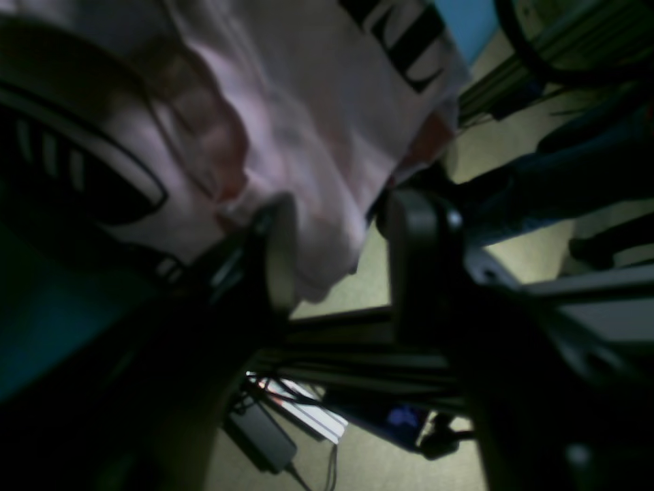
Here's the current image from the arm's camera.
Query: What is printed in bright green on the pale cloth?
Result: The printing on the pale cloth is dark, not bright green.
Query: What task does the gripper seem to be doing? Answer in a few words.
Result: Handling a piece of cloth
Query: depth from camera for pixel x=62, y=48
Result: It's roughly 14.4 centimetres from the lens.
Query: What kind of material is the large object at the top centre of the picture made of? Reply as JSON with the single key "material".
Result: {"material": "fabric"}
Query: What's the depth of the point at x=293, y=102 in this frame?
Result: The depth is 19.3 centimetres.
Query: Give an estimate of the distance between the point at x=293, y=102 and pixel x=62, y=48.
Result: Around 9.5 centimetres, point to point.
